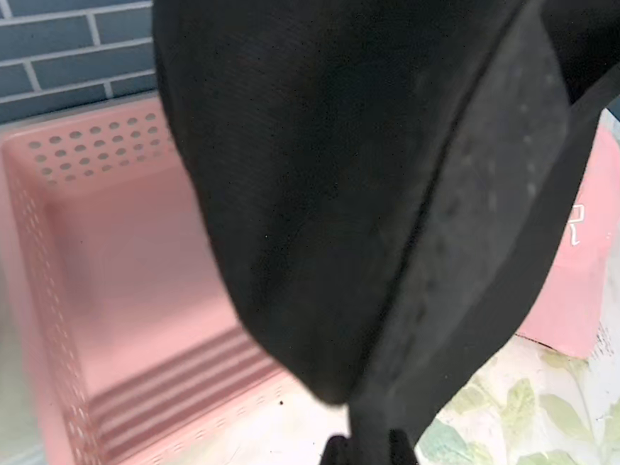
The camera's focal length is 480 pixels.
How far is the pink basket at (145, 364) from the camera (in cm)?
35.6
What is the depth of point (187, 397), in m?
0.364
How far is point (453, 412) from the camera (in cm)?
40.1
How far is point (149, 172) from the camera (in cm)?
46.3
